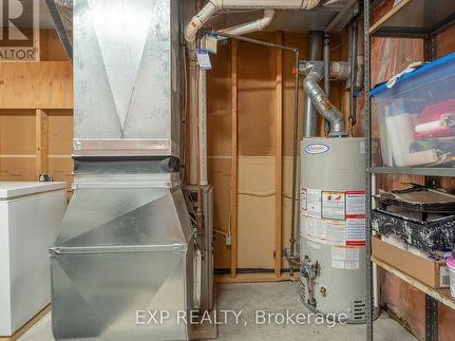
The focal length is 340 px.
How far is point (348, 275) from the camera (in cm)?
230.0
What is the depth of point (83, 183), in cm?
196.6
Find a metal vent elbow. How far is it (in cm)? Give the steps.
Pixel: (321, 97)
Endpoints: (305, 62), (340, 135)
Size in pixels = √((340 - 305)² + (135 - 62)²) = 81 px
Physical size ≈ 58.6 cm
Distance = focal length × physical size / size in pixels = 340 × 58.6 / 81 = 246.0 cm
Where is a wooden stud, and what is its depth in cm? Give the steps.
Pixel: (279, 163)
Endpoints: (277, 275), (279, 32)
Size in pixels = √((279 - 277)² + (275 - 32)²) = 243 px
Physical size ≈ 207.0 cm
Distance = focal length × physical size / size in pixels = 340 × 207.0 / 243 = 289.6 cm
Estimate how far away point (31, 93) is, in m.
2.843
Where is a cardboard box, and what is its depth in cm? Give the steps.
Pixel: (412, 264)
Endpoints: (372, 245), (448, 281)
Size in pixels = √((448 - 372)² + (281 - 245)²) = 84 px
Physical size ≈ 38.0 cm
Distance = focal length × physical size / size in pixels = 340 × 38.0 / 84 = 153.8 cm
